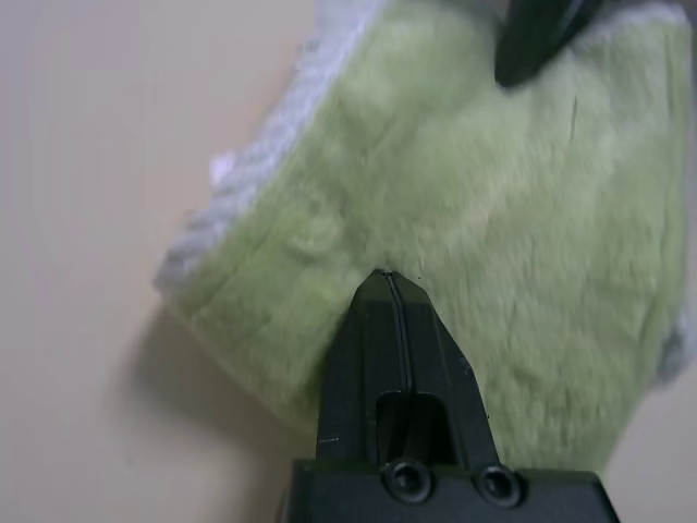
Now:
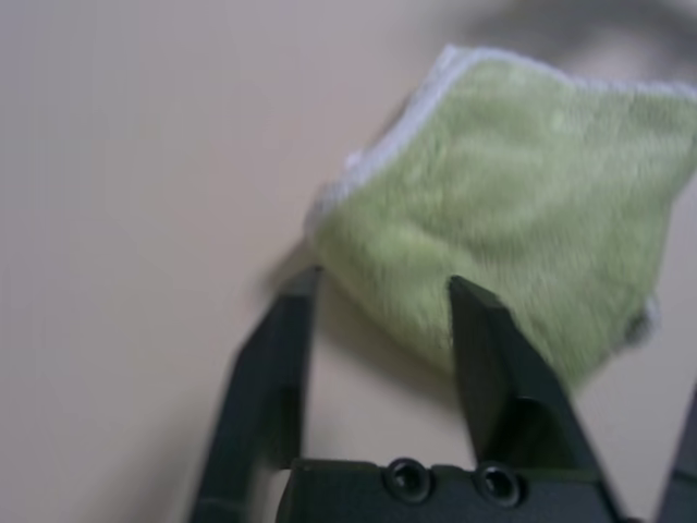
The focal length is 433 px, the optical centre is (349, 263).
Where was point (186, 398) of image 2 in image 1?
out of view
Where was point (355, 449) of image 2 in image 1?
out of view
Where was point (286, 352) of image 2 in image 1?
on the gripper
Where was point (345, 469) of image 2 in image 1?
on the gripper
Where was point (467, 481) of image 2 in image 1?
on the gripper
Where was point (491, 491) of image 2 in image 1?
on the gripper
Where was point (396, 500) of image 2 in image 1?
on the gripper
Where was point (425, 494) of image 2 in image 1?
on the gripper
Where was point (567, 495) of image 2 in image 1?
on the gripper
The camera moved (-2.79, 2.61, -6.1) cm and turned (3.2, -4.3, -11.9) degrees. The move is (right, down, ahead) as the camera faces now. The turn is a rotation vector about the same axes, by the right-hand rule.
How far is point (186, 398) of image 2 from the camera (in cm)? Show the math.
In image 1: out of view, so can't triangulate
Depth ≈ 17.7 cm
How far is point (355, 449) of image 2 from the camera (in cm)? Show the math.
In image 1: out of view, so can't triangulate
Depth ≈ 17.1 cm
